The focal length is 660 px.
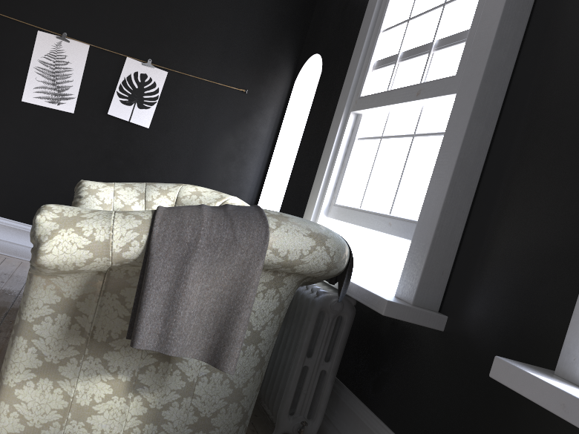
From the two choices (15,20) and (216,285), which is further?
(15,20)

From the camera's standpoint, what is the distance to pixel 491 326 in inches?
100

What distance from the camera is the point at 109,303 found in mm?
2293

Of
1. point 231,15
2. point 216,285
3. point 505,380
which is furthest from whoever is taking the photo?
point 231,15

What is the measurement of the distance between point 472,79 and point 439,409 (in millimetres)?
1431

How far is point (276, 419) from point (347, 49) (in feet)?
10.0

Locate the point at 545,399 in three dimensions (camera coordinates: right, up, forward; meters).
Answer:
(0.68, -0.48, 1.75)

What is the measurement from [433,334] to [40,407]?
1.64 meters

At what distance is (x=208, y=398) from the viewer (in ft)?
8.11

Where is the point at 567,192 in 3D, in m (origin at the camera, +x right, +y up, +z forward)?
(0.98, 0.09, 2.35)

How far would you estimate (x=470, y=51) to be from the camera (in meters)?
3.02

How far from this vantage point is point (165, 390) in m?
2.40

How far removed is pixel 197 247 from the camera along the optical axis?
214 cm

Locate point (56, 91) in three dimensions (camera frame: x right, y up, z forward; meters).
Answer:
(-2.15, 1.16, 6.02)

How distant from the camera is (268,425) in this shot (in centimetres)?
357

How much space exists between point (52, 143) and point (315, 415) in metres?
3.96

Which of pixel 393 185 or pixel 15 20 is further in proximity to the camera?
pixel 15 20

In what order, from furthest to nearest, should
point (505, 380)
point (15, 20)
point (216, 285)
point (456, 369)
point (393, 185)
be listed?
point (15, 20), point (393, 185), point (456, 369), point (216, 285), point (505, 380)

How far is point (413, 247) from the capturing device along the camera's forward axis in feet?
9.83

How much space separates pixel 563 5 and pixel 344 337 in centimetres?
180

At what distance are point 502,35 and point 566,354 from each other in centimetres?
150

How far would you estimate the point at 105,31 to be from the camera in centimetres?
609

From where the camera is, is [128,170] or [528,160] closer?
[528,160]
